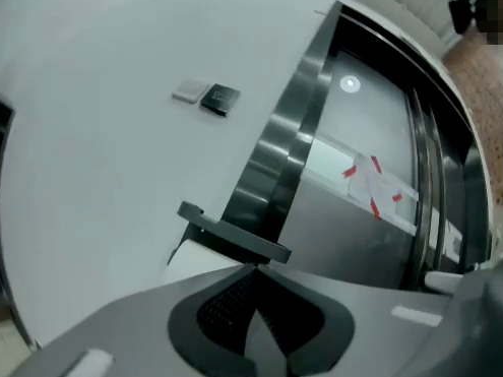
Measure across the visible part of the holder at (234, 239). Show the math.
Actual size ≈ 16.4 cm
Edge pixels: (179, 208), (288, 259)
Size in the image = √((288 − 179)² + (259 − 208)²) = 120 px
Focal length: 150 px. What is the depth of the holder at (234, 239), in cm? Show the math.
Depth = focal length × actual size / size in the image = 150 × 16.4 / 120 = 20.5 cm
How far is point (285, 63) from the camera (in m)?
0.450
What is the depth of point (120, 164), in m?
0.330
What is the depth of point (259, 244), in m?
0.196
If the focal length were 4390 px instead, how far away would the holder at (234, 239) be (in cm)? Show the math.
Depth = focal length × actual size / size in the image = 4390 × 16.4 / 120 = 600.0 cm
